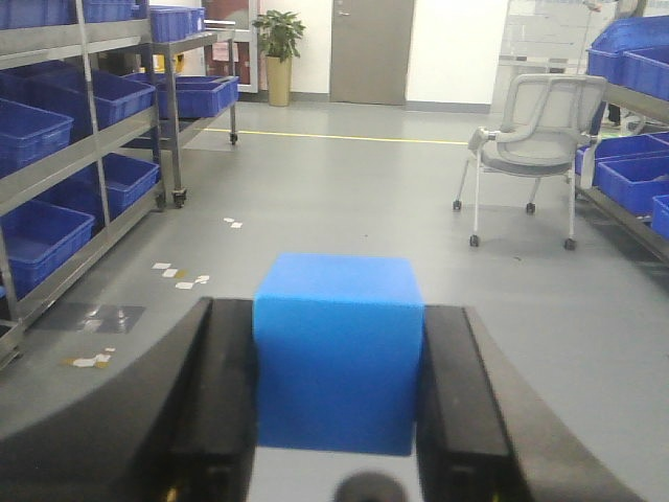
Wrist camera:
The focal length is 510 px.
The span of the blue block at <338, 319> from edge to edge is 1.2 in.
